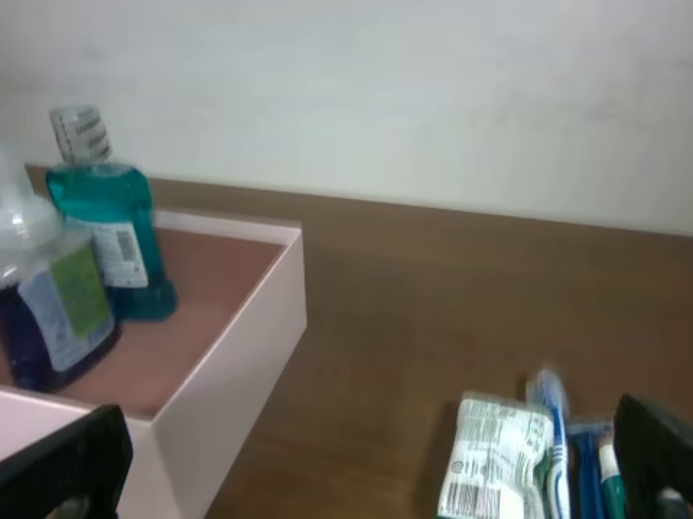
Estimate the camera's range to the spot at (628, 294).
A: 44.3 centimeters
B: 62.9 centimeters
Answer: A: 44.3 centimeters
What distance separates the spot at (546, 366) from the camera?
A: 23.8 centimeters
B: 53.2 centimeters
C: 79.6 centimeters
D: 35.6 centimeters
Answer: D: 35.6 centimeters
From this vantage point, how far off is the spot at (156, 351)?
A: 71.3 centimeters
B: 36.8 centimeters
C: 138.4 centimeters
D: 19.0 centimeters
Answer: B: 36.8 centimeters
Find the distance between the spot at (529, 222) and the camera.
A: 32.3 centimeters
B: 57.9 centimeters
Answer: B: 57.9 centimeters
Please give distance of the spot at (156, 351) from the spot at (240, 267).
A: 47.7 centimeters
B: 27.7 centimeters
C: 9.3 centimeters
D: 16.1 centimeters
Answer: C: 9.3 centimeters
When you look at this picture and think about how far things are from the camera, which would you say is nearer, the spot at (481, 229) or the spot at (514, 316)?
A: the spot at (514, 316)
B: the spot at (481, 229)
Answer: A: the spot at (514, 316)
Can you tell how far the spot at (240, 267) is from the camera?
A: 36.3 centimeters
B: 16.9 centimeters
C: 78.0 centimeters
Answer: A: 36.3 centimeters
